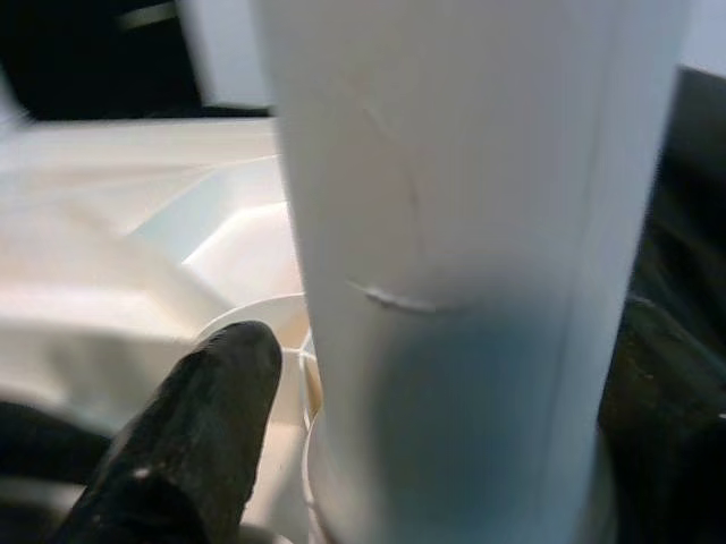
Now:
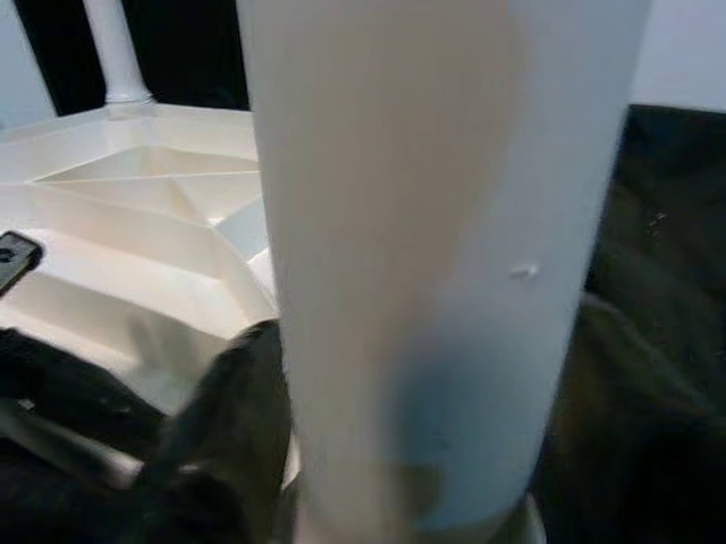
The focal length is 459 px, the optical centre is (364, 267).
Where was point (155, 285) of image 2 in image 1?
[69, 307]
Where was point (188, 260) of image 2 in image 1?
[103, 273]
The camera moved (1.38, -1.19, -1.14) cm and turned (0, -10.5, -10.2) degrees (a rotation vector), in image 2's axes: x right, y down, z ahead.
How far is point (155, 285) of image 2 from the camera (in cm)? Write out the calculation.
Match in image 1: (69, 307)
Lens distortion: small
With the camera's turn undone = (69, 307) rotated by (0, 10.5, 10.2) degrees = (174, 262)
Disparity in y = 262 - 285 = -23 px
Pixels from centre = 262 - 267 = -5 px
Depth = (focal length * move down - pixels from centre * move ahead) / disparity = (459 * (-1.19) - (-5) * (-1.14)) / (-23) = (-546.21 - 5.7) / (-23) = -551.91 / (-23) = 24.0 cm
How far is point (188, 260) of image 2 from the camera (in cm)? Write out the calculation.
Match in image 1: (103, 273)
Lens distortion: small
With the camera's turn undone = (103, 273) rotated by (0, 10.5, 10.2) degrees = (207, 237)
Disparity in y = 237 - 260 = -23 px
Pixels from centre = 237 - 267 = -30 px
Depth = (focal length * move down - pixels from centre * move ahead) / disparity = (459 * (-1.19) - (-30) * (-1.14)) / (-23) = (-546.21 - 34.2) / (-23) = -580.41 / (-23) = 25.2 cm
